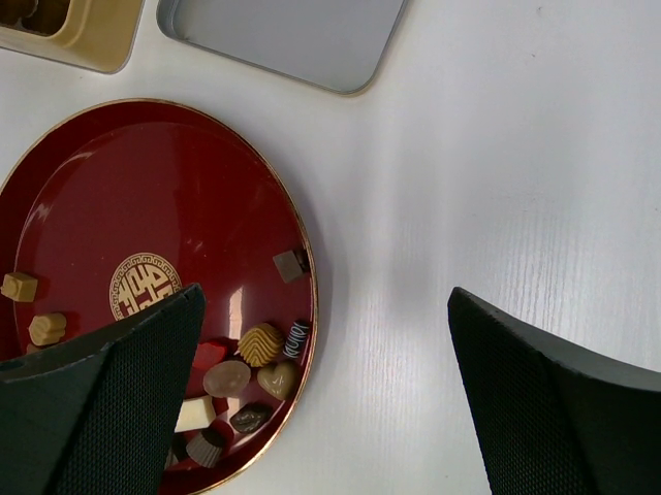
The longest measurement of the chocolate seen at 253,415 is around 27 millimetres.
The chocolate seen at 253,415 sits 289 millimetres from the camera.
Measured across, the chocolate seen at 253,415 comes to 18 millimetres.
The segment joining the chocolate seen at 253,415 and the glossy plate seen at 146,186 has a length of 197 millimetres.
